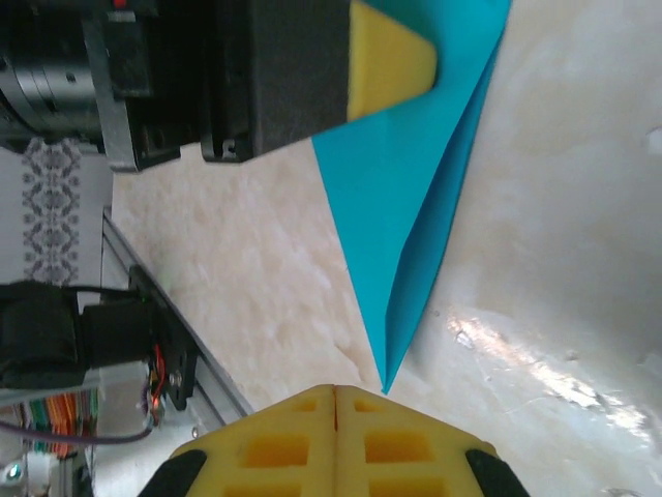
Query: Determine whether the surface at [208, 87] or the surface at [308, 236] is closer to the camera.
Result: surface at [208, 87]
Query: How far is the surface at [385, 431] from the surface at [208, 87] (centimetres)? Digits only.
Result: 12.1
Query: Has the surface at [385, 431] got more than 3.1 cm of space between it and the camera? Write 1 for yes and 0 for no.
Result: 1
